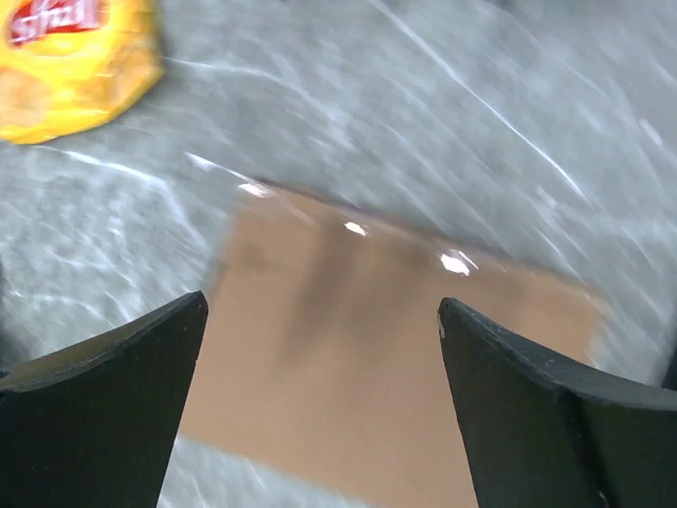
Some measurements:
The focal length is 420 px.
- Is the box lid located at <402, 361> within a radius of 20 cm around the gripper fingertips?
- Yes
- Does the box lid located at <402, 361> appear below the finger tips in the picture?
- Yes
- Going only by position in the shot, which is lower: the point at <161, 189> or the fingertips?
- The fingertips
